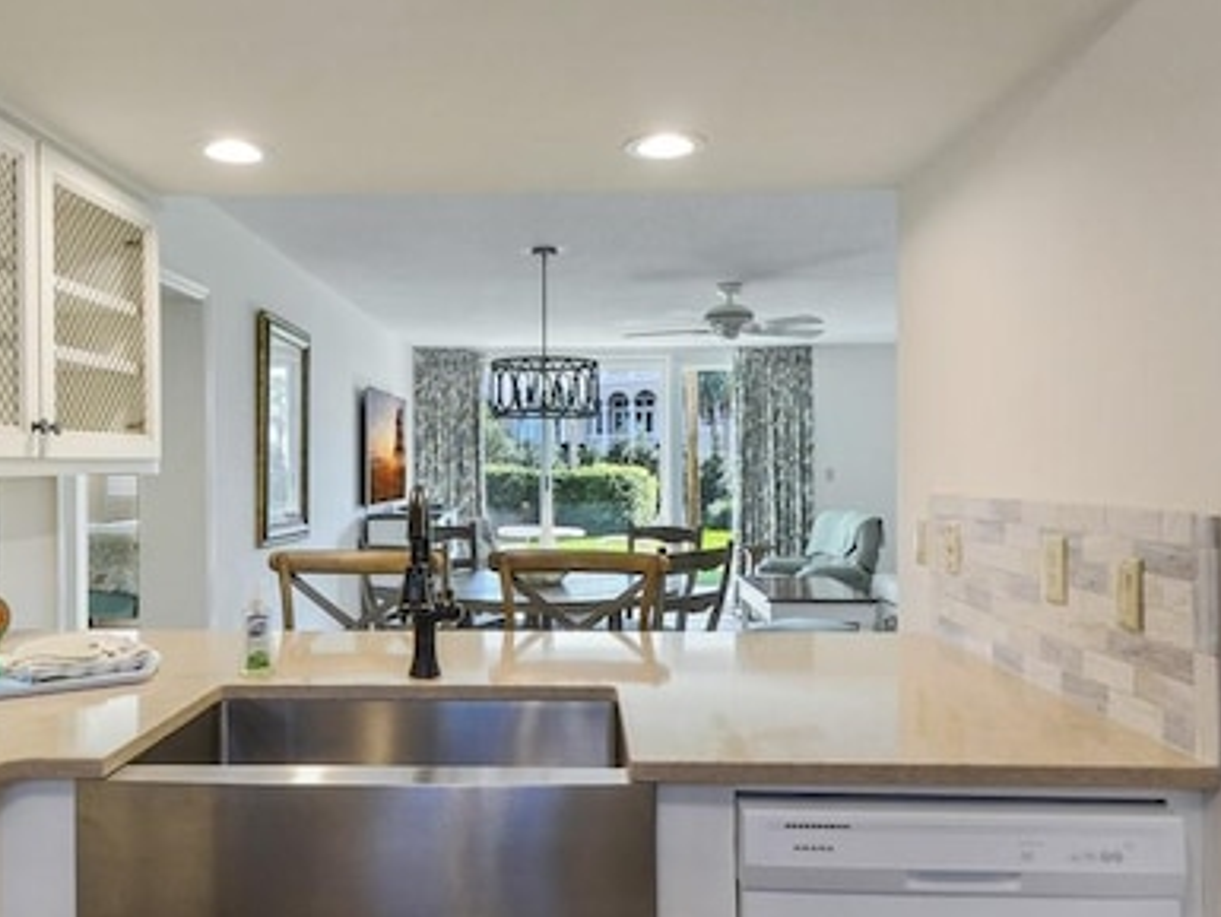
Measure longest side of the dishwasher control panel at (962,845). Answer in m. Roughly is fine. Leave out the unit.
0.6
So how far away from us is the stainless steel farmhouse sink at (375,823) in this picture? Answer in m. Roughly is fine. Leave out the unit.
1.7
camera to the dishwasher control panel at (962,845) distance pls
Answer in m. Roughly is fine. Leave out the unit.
1.6
